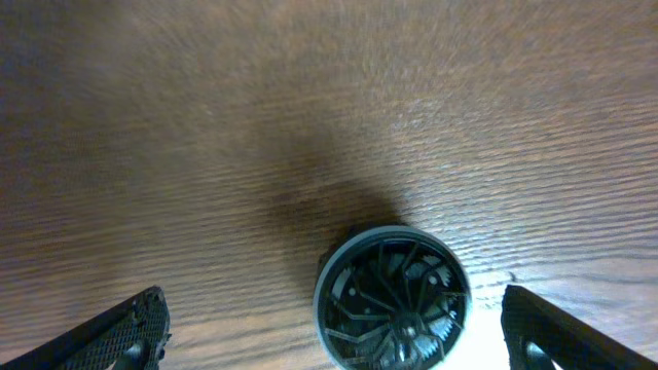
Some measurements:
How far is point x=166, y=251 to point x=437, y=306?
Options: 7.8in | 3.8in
3.8in

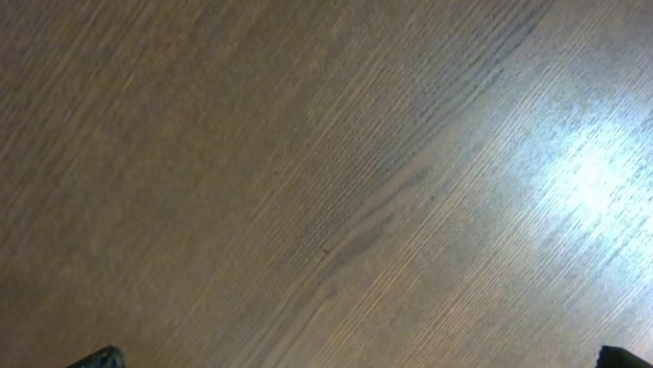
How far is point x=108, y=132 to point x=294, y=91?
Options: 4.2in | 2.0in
4.2in

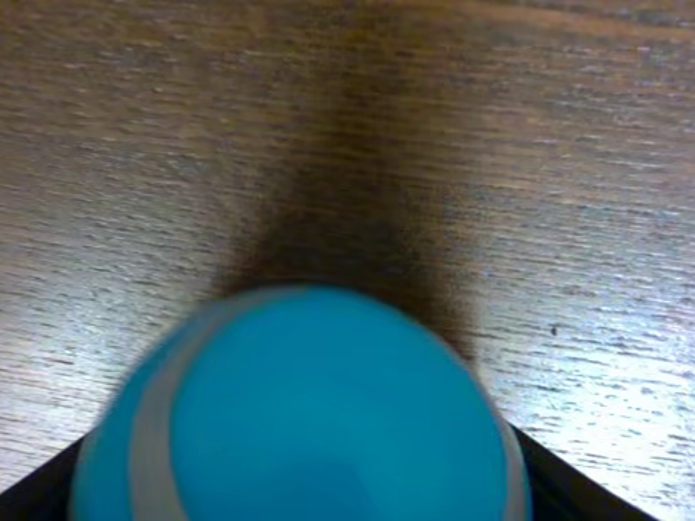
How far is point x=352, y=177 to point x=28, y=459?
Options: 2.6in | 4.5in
4.5in

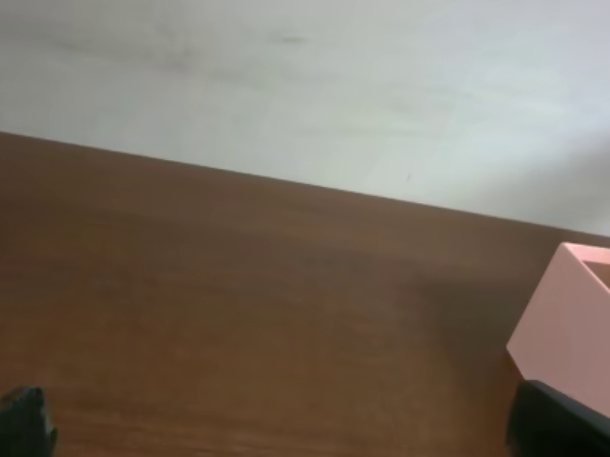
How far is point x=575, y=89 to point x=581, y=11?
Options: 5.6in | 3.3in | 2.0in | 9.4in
3.3in

